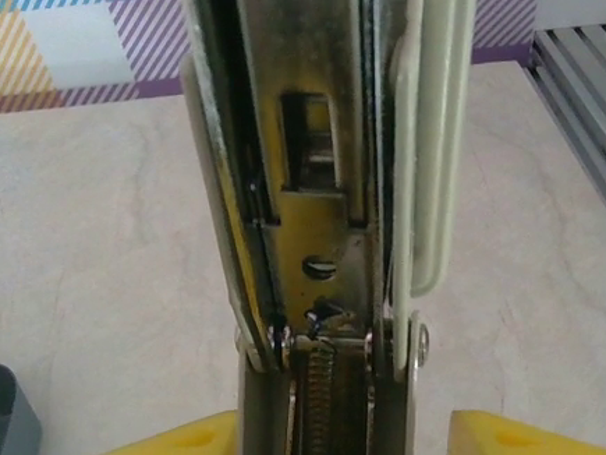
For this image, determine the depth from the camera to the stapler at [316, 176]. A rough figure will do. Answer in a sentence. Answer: The picture puts the stapler at [316, 176] at a depth of 0.07 meters.
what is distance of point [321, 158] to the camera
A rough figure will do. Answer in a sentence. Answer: The depth of point [321, 158] is 0.07 meters.
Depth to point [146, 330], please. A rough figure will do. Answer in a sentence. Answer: Relative to the camera, point [146, 330] sits at a depth of 0.35 meters.
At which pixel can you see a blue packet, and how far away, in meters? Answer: I can't answer that: there isn't a blue packet in the photo.
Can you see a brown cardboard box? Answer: No.
